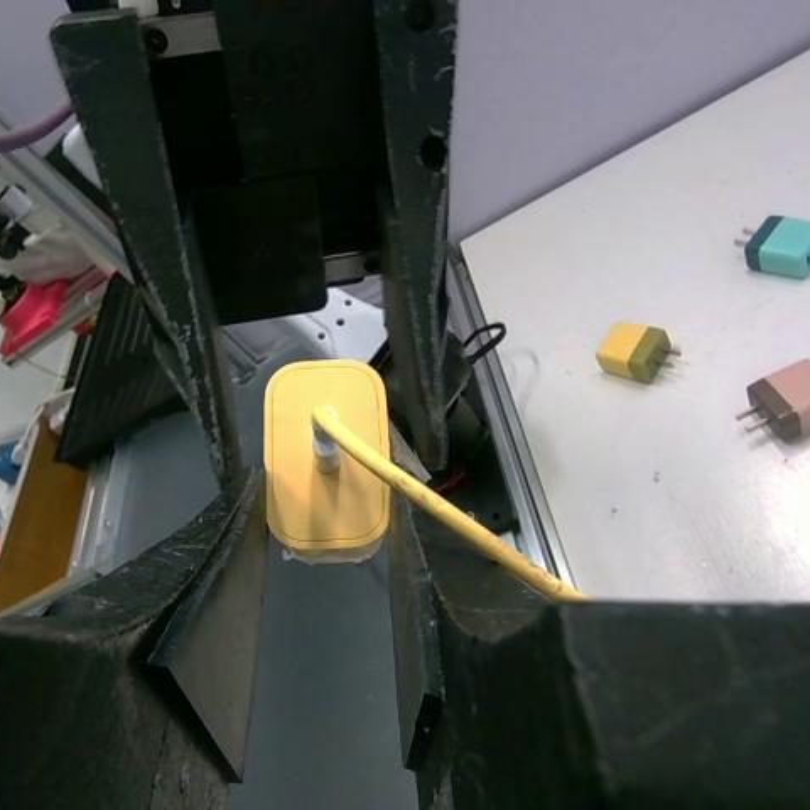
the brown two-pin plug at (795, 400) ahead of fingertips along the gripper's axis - 207 mm.
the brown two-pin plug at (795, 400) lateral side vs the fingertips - Right.
